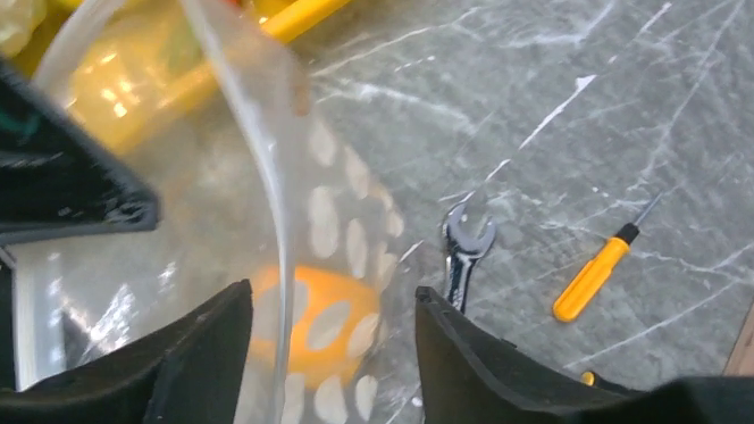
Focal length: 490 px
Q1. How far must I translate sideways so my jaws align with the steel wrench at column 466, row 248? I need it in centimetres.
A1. 9 centimetres to the right.

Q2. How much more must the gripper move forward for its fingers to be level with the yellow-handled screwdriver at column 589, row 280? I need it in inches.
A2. 5 inches.

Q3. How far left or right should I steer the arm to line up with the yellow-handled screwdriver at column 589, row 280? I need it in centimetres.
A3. 19 centimetres to the right.

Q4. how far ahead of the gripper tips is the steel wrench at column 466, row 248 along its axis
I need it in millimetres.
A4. 150 millimetres.

